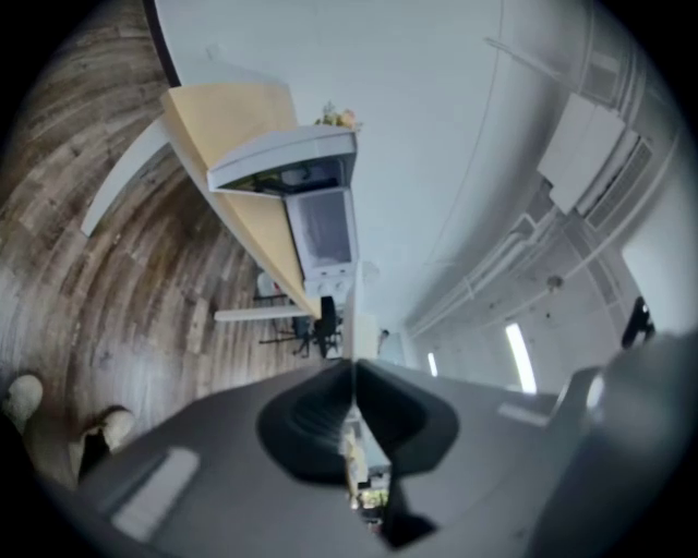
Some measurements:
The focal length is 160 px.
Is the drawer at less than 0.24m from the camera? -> Not in view.
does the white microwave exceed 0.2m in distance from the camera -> Yes.
